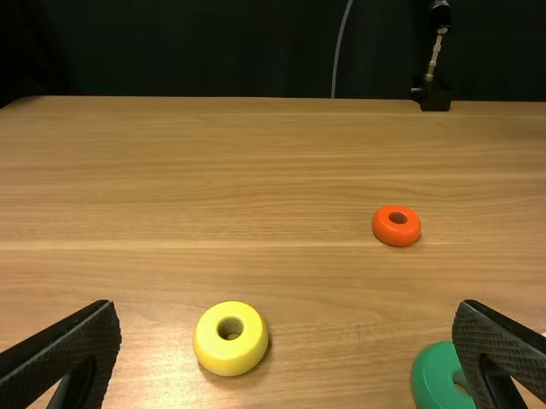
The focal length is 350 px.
Which object lies further away from the lens, the spot at pixel x=188, y=210 or the spot at pixel x=277, y=280? The spot at pixel x=188, y=210 is the farther one.
Which object lies further away from the lens, the spot at pixel x=97, y=88 or the spot at pixel x=275, y=352? The spot at pixel x=97, y=88 is the farther one.
Which object lies further away from the lens, the spot at pixel x=472, y=48 or the spot at pixel x=32, y=321? The spot at pixel x=472, y=48 is the farther one.
What's the distance from my viewpoint to the spot at pixel x=353, y=363? That's 23.0 cm.
